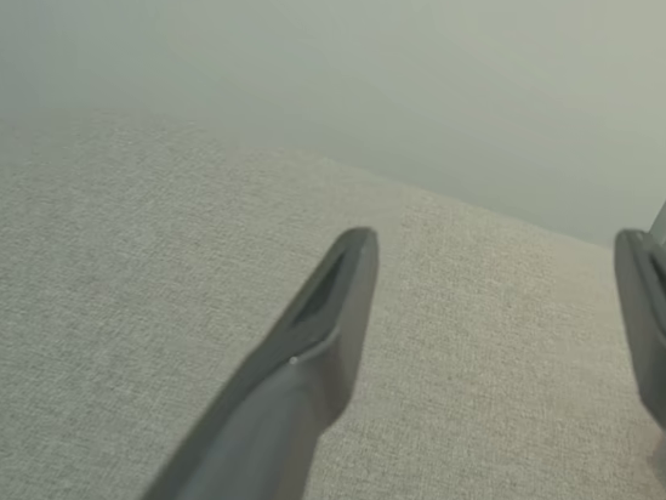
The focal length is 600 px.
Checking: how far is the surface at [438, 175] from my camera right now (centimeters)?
80.6 centimetres.
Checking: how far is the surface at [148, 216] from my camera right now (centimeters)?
38.8 centimetres.
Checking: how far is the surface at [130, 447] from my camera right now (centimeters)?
26.3 centimetres.
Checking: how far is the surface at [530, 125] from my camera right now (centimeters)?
73.6 centimetres.
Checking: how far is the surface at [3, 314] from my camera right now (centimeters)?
31.1 centimetres.
